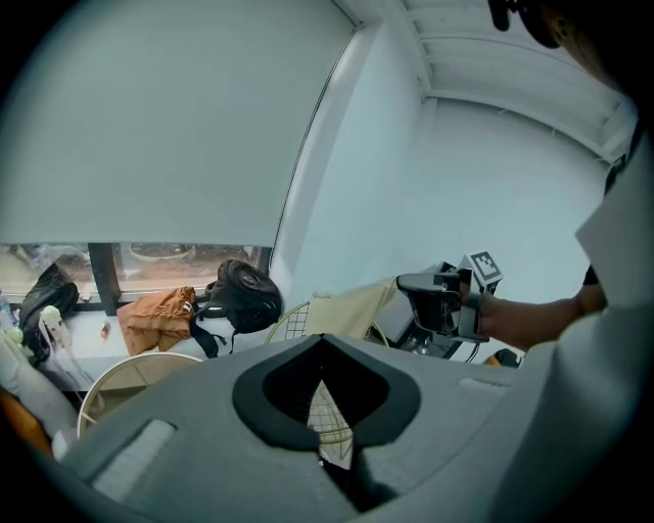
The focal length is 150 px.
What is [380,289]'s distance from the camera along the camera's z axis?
24.6cm

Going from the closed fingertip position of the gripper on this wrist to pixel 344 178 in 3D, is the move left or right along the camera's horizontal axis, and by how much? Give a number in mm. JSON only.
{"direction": "right", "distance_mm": 102}

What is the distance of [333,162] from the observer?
680mm

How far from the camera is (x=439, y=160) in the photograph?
114.5 centimetres

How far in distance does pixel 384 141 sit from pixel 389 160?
183 millimetres

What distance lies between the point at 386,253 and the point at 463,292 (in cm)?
138.8

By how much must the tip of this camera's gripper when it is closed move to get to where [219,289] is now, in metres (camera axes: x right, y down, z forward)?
(-0.461, 0.077, 0.475)

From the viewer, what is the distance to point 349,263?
4.012 feet

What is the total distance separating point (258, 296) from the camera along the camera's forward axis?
0.684 meters

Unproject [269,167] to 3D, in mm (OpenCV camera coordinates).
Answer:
(-270, -454, 668)

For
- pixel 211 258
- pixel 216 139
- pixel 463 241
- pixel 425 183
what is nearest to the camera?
pixel 216 139

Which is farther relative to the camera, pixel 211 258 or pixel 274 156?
pixel 211 258

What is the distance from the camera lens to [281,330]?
3.151 feet

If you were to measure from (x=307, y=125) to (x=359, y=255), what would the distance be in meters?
1.013

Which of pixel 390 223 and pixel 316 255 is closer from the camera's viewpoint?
pixel 316 255

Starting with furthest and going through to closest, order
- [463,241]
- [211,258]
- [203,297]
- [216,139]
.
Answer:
[463,241] > [211,258] > [203,297] > [216,139]

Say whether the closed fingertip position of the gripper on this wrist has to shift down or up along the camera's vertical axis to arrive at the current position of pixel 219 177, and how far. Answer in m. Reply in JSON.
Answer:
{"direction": "up", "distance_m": 0.402}

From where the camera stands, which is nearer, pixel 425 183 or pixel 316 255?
pixel 316 255

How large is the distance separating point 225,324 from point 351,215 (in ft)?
3.185

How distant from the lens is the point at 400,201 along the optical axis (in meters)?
1.415

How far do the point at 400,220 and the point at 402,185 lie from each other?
36.4cm

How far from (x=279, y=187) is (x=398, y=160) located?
105.8 centimetres

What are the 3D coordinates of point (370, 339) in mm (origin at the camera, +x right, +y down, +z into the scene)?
(496, 871, 1530)

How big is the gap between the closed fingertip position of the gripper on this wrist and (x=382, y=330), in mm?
1750

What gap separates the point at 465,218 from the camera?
1.063 metres

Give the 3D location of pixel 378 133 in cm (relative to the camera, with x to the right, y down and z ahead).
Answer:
(34.9, -81.9, 80.8)

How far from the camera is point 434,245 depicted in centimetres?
124.6
